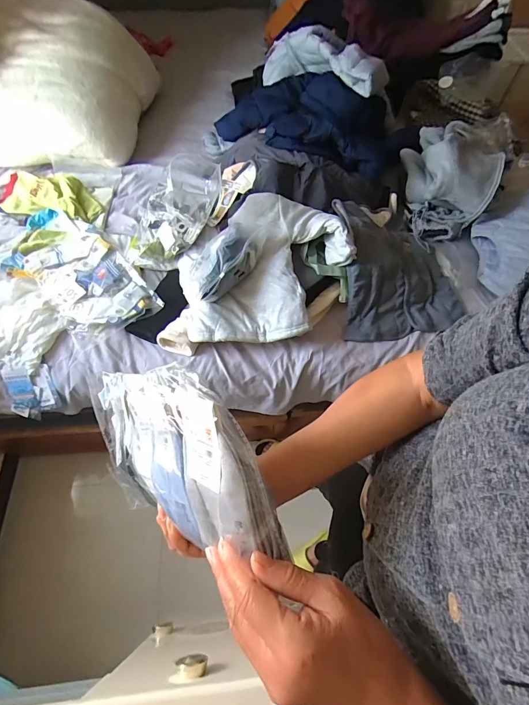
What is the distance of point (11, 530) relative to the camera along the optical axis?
1.245 meters

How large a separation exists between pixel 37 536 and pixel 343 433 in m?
1.460

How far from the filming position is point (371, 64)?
1008 mm

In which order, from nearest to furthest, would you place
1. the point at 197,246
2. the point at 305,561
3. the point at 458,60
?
the point at 197,246
the point at 305,561
the point at 458,60

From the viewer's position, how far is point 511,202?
1059mm

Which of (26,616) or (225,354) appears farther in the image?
(26,616)

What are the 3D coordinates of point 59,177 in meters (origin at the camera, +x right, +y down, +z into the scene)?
(-0.657, -0.562, 1.109)

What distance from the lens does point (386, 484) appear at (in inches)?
13.11

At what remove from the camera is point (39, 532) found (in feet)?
4.289

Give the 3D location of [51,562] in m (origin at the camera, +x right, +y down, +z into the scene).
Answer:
(-0.799, 0.789, 1.296)

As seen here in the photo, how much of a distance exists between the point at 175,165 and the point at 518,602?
54.31 inches

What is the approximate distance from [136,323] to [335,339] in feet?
1.693

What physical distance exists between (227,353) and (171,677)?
0.612 m

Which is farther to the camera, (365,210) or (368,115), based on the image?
(368,115)

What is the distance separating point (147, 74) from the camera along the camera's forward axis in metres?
1.300

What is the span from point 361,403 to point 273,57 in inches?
55.27

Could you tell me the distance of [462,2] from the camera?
1545 millimetres

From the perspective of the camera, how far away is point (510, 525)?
0.176 metres

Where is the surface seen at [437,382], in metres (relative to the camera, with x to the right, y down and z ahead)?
(0.162, 0.028, 0.321)

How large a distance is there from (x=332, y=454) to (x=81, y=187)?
3.917 ft

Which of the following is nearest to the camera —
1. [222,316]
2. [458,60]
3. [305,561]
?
[222,316]

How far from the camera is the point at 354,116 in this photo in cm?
120.2
